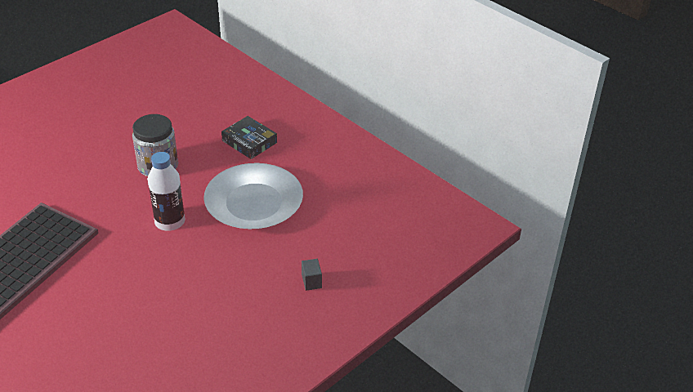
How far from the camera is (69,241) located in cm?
156.7

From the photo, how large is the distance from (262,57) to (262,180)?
609 millimetres

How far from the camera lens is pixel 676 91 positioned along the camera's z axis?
3.237 m

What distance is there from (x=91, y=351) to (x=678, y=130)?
7.426 ft

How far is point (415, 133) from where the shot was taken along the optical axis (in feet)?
6.374

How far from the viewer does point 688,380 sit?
7.598ft

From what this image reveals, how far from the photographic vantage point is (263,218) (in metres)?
1.636

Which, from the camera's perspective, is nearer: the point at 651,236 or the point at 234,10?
the point at 234,10

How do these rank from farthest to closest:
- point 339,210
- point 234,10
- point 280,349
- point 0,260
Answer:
1. point 234,10
2. point 339,210
3. point 0,260
4. point 280,349

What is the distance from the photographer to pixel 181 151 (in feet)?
5.826

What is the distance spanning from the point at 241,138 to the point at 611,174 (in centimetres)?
152.3

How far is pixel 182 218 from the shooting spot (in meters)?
1.619

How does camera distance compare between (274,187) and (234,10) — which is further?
(234,10)

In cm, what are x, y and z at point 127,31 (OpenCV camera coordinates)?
(-48.8, -36.7, 208.6)

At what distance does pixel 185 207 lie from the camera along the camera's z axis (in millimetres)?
1661

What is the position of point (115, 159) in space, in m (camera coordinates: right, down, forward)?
(-0.433, -0.068, 1.754)

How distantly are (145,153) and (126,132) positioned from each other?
0.164 meters

